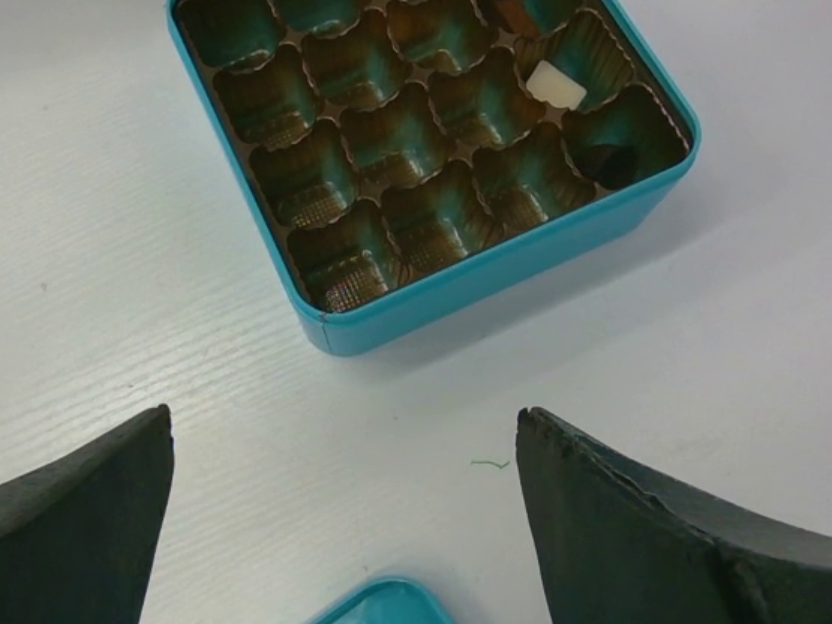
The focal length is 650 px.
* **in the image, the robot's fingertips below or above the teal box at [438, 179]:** Below.
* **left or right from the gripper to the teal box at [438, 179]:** Right.
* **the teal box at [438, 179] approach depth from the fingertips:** 6 inches.
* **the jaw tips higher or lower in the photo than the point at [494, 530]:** Higher.
